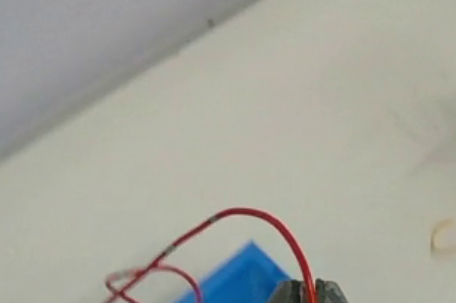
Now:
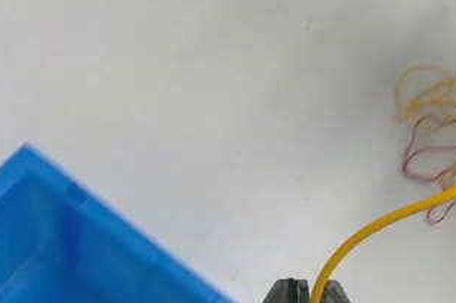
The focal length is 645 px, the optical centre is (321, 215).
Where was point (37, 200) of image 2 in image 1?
[256, 280]
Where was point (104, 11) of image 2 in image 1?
[316, 161]
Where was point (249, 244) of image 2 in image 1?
out of view
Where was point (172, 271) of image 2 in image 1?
out of view
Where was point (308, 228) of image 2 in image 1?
out of view
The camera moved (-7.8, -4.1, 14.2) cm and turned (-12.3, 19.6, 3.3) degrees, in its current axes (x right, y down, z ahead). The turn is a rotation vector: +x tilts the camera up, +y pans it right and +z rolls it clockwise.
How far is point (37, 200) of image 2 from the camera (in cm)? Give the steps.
In image 1: (256, 280)
Lens distortion: small
Without the rotation = (256, 280) rotated by (12.3, -19.6, -3.3) degrees = (15, 150)
Parallax in y = 150 − 200 = -50 px
Pixels from centre = 150 − 215 = -65 px
Depth = (focal length × move down − pixels from centre × move ahead) ÷ parallax = (645 × (-4.1) − (-65) × 14.2) ÷ (-50) = (-2644.5 − (-923)) ÷ (-50) = -1721.5 ÷ (-50) = 34.4 cm
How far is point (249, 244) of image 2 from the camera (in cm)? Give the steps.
In image 1: out of view, so can't triangulate
Depth by eye ≈ 46.1 cm
